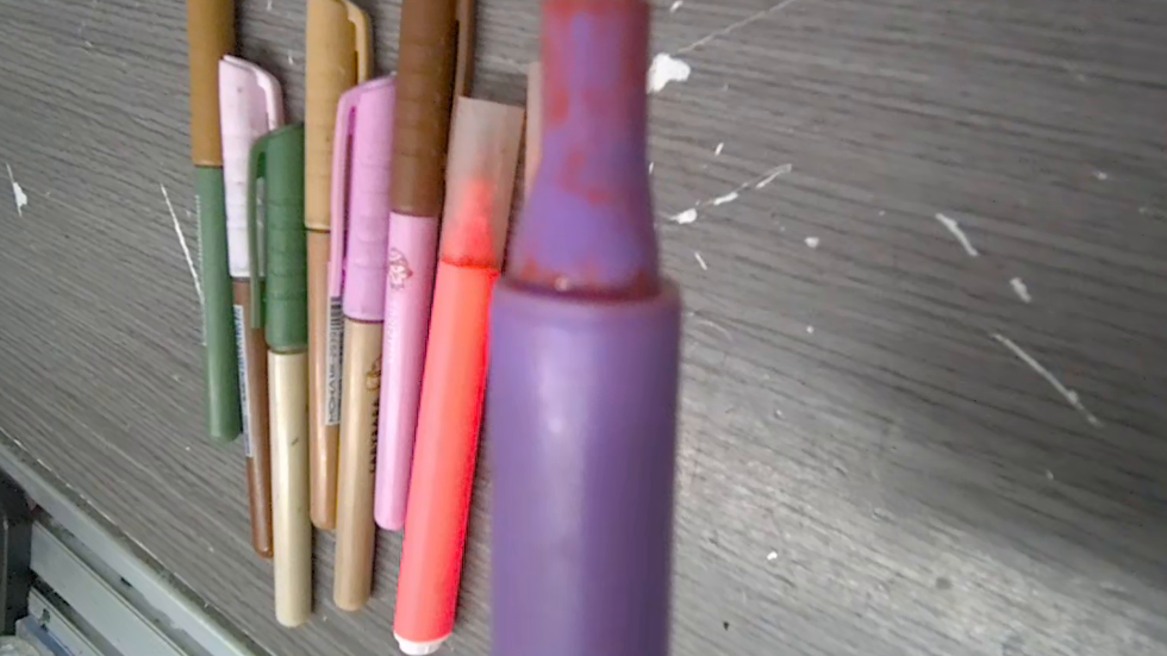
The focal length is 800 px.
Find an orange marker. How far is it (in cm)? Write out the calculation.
Position in the image: (487, 127)
Edge pixels: (413, 655), (490, 102)
Span in the image = √((490 − 413)² + (655 − 102)²) = 558 px
Real span ≈ 13.1 cm
Depth = focal length × real span ÷ span in the image = 800 × 13.1 ÷ 558 = 18.8 cm
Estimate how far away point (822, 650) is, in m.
0.162
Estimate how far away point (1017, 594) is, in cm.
14.2
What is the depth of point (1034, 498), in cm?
13.9
